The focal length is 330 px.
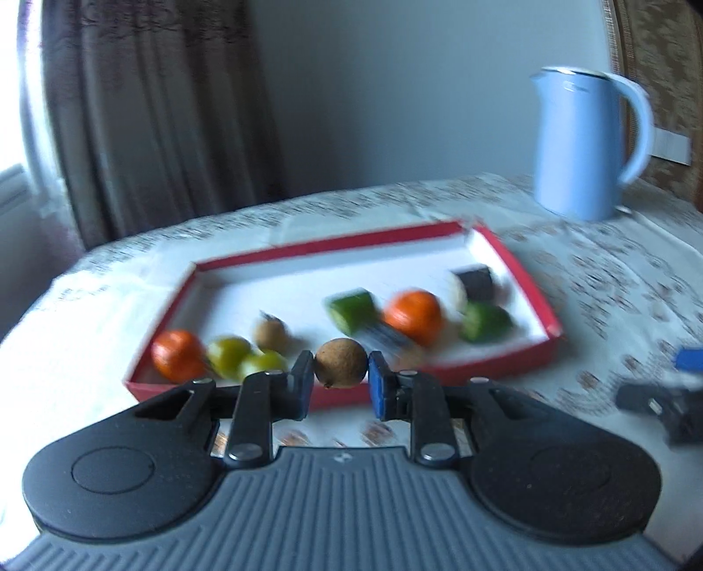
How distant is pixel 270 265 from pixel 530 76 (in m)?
0.993

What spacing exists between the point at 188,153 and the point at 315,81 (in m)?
0.539

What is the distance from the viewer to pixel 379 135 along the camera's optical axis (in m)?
1.078

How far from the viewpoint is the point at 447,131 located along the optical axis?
985 millimetres

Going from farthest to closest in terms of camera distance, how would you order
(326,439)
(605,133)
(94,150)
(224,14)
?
(224,14) > (94,150) > (605,133) > (326,439)

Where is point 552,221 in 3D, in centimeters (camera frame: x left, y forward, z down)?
(-29.7, 39.1, -8.1)

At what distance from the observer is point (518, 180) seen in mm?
554

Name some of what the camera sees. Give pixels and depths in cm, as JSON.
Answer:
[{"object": "red tray", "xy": [534, 290], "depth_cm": 22.3}, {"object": "longan", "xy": [340, 363], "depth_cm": 14.0}, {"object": "tangerine", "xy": [413, 315], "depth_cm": 22.5}]

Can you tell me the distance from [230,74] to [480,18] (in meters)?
0.883

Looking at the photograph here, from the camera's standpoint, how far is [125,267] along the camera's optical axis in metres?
0.455

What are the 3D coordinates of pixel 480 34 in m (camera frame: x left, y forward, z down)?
(-0.432, 0.749, -0.765)

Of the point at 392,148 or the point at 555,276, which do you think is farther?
the point at 392,148

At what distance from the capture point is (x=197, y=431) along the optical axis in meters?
0.070

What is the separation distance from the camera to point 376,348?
0.203m

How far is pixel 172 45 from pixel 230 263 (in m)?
0.814

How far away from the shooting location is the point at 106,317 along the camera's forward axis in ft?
1.105

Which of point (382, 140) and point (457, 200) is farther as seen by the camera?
point (382, 140)

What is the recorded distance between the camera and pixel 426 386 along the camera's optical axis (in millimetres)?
91
